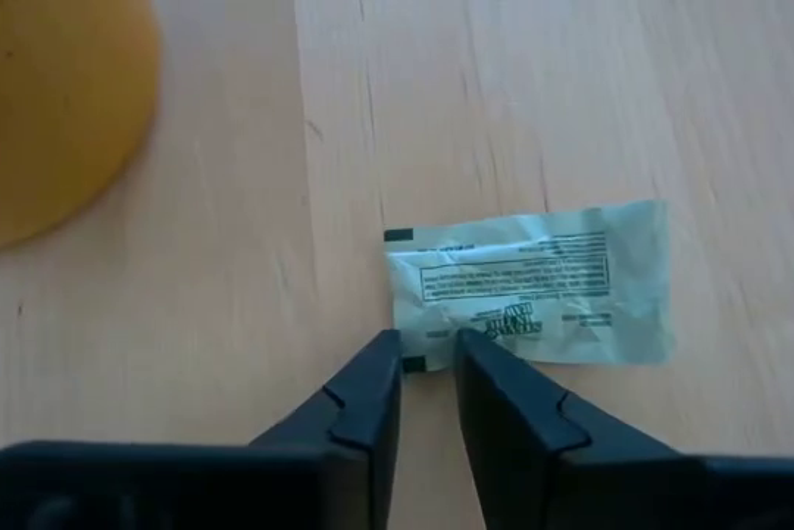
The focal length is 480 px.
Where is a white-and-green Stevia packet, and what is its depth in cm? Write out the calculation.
Location: (541, 280)
Endpoints: (391, 309), (668, 280)
Span in pixels = √((668 − 391)² + (309 − 280)²) = 279 px
Actual span ≈ 6.0 cm
Distance = focal length × actual span ÷ span in pixels = 480 × 6.0 ÷ 279 = 10.3 cm
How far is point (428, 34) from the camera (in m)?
0.12
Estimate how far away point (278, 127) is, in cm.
11.5
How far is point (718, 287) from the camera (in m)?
0.11
